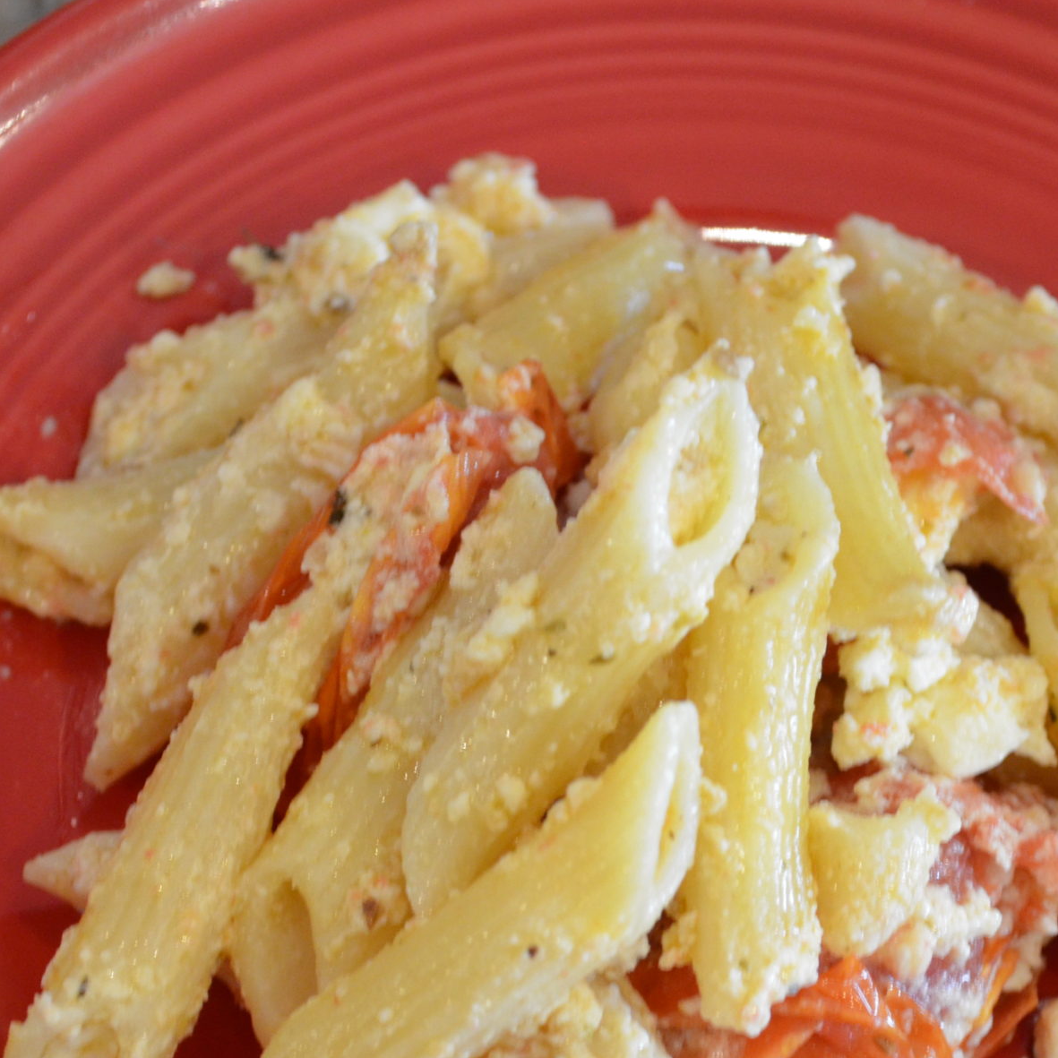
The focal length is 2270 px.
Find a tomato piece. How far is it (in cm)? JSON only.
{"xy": [416, 536], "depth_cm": 19.4}
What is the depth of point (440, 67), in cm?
22.9
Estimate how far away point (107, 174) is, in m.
0.220
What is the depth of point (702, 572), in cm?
17.9
